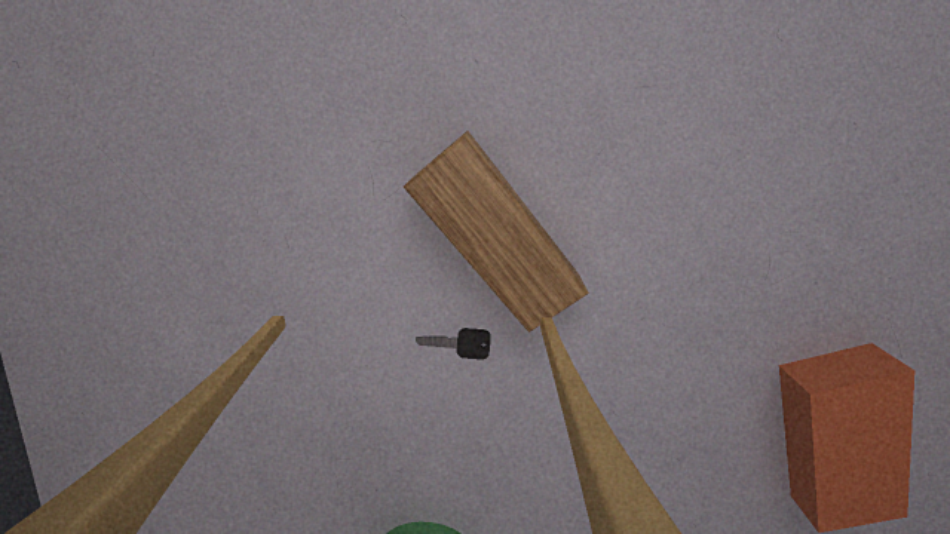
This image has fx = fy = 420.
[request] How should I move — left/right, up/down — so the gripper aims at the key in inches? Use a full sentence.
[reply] Before approaching the key, the arm must first move 0.6 inches right and 3.2 inches down.
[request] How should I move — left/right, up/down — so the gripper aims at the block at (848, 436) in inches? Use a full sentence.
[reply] Before approaching the block at (848, 436), the arm must first move 10.7 inches right and 5.1 inches down.
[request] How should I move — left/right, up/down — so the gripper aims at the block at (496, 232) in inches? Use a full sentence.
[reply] Before approaching the block at (496, 232), the arm must first move 1.4 inches right and 0.4 inches up.
